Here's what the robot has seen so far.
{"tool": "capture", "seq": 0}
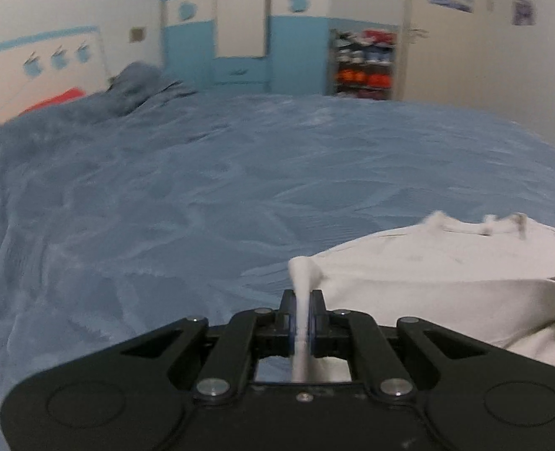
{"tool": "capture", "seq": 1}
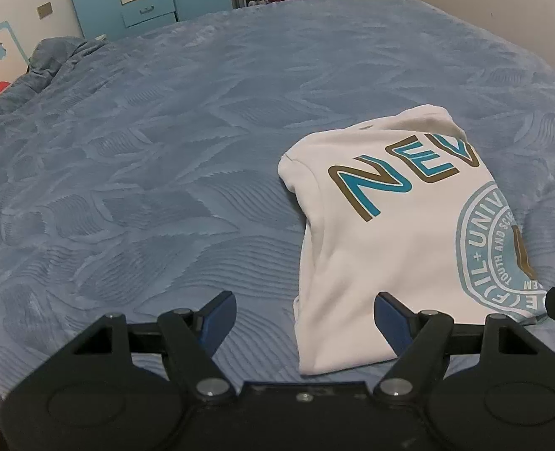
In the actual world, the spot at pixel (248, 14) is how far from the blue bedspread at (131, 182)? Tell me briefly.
I'd say 83.0 cm.

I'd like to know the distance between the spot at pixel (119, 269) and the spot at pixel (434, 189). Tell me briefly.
It's about 37.8 cm.

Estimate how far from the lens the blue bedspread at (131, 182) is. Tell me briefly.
44.2 cm.

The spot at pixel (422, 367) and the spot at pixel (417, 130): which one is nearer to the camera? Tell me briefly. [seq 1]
The spot at pixel (422, 367) is the nearer one.

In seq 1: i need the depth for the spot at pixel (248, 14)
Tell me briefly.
Roughly 91.7 cm.

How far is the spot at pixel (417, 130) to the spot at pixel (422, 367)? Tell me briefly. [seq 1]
They're about 39.6 cm apart.

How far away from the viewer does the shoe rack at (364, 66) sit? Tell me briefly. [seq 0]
Its depth is about 200.9 cm.

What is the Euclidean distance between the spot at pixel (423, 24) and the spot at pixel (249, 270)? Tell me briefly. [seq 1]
About 80.7 cm, straight-line.

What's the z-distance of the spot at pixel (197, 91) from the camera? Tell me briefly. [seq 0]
The spot at pixel (197, 91) sits about 115.5 cm away.

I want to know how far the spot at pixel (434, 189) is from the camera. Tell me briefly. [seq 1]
Somewhere near 31.2 cm.

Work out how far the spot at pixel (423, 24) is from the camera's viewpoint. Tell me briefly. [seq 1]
The spot at pixel (423, 24) sits about 65.8 cm away.

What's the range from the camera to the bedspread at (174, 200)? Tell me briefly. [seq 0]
50.0 cm, roughly.

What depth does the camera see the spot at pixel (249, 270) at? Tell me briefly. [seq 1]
Around 31.7 cm.

